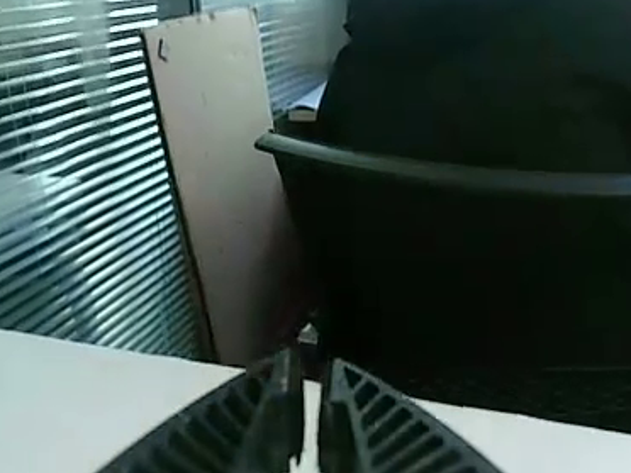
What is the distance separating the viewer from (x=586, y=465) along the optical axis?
0.551 metres

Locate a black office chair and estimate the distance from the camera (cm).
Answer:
(514, 275), 86.7 cm

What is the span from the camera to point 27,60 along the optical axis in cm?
109.8

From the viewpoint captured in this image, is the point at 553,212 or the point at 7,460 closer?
the point at 7,460

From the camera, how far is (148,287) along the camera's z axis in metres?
1.389

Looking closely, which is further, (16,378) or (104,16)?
(104,16)

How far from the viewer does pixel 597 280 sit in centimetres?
84.4

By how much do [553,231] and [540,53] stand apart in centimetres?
21.2

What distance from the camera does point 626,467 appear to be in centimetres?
54.8

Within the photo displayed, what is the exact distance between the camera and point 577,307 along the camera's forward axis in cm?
86.7

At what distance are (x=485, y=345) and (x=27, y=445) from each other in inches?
21.85

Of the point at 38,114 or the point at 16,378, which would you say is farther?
the point at 38,114

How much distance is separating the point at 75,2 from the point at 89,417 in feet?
2.485

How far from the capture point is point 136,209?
1.340m

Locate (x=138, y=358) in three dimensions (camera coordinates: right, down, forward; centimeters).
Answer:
(-16.2, 11.2, 70.5)

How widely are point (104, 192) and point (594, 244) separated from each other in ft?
2.584

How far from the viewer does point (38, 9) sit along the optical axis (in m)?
1.107

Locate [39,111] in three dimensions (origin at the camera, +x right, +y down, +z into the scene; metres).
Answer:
(-0.396, -0.180, 1.126)
